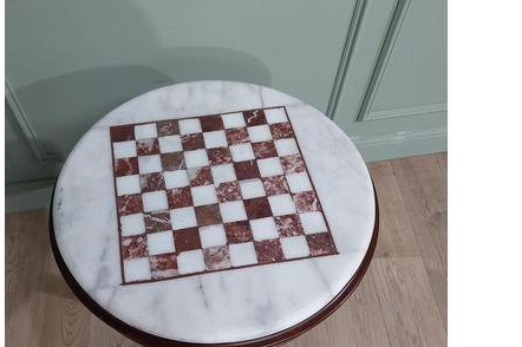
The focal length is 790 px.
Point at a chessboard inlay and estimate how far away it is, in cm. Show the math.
Position in the image: (214, 196)
Edges: (117, 196), (315, 196)
Size in the image = 315 - 117 = 198 px
True size ~ 38.5 cm
Distance from the camera = focal length * true size / size in the image = 790 * 38.5 / 198 = 153.6 cm
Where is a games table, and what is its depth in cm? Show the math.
Position in the image: (213, 226)
Edges: (50, 226), (376, 226)
Size in the image = 376 - 50 = 326 px
True size ~ 62.1 cm
Distance from the camera = focal length * true size / size in the image = 790 * 62.1 / 326 = 150.5 cm
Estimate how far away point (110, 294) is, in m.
1.410
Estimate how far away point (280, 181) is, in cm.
154.5
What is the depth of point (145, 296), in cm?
140.8
